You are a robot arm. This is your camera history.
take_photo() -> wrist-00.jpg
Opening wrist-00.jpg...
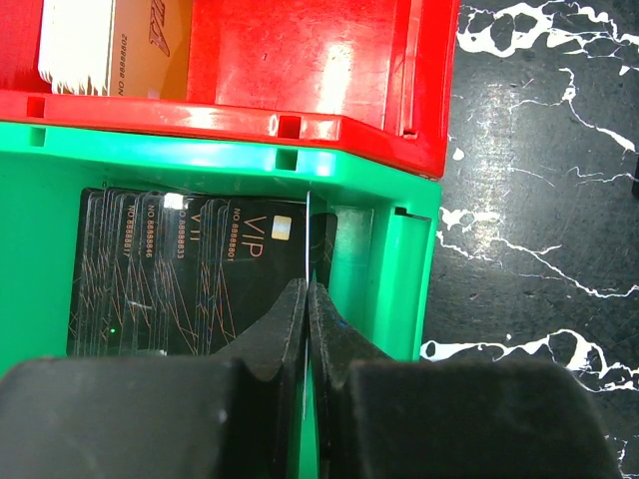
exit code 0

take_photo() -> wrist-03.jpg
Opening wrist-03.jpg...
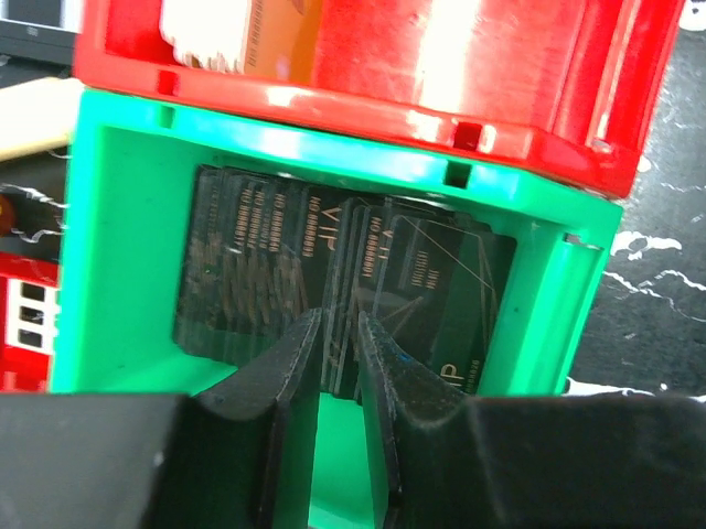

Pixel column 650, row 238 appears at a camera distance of 17.1cm.
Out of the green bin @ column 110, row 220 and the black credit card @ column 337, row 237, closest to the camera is the green bin.
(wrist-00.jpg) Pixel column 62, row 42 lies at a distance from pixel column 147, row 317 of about 12.2cm.
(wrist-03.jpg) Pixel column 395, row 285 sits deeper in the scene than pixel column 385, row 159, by 6.6cm.
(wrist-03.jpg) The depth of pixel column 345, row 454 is 16.0cm.
